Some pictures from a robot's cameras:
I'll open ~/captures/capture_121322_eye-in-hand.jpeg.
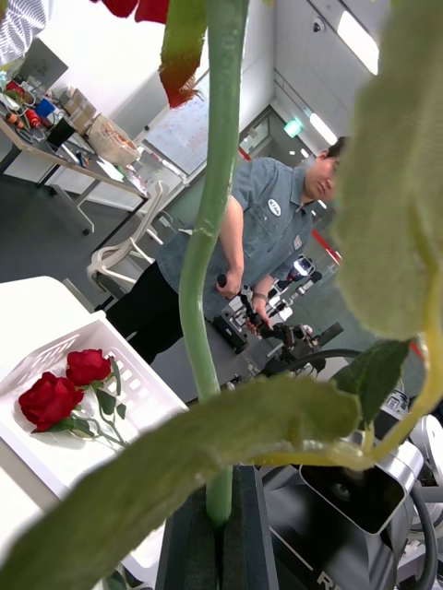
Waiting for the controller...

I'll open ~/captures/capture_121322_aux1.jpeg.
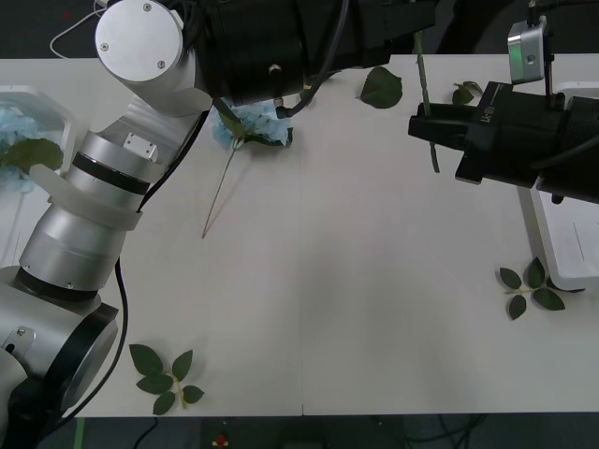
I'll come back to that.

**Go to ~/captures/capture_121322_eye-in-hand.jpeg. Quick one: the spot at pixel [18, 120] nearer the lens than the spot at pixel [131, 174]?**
Yes.

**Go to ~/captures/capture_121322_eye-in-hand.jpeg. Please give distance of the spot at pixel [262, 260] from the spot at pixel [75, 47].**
Roughly 1.92 metres.

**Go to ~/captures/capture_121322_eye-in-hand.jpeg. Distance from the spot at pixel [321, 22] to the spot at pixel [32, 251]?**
Roughly 3.43 metres.

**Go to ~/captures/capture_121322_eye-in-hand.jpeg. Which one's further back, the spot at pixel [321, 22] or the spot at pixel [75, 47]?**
The spot at pixel [321, 22].

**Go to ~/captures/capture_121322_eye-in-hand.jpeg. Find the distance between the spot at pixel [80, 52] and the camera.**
Roughly 2.26 metres.

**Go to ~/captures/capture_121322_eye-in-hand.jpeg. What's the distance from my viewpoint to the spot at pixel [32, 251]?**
Roughly 2.39 metres.

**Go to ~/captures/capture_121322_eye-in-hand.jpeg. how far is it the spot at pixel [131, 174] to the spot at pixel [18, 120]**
Roughly 1.36 metres.

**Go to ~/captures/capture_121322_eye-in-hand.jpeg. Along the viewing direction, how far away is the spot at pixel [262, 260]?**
Roughly 1.42 metres.

